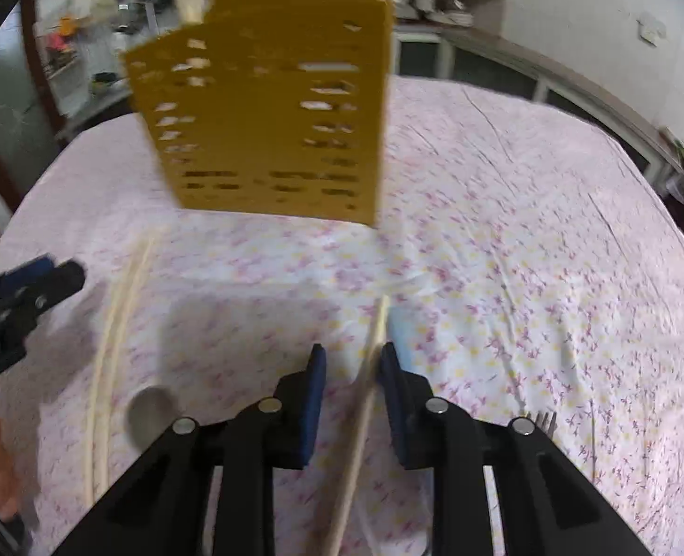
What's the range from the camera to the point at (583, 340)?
About 12.4 centimeters.
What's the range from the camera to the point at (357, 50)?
About 9.3 centimeters.
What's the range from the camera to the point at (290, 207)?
About 17.6 centimeters.
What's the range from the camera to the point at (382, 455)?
About 10.5 centimeters.
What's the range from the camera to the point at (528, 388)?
About 11.4 centimeters.
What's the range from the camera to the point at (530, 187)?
About 19.8 centimeters.
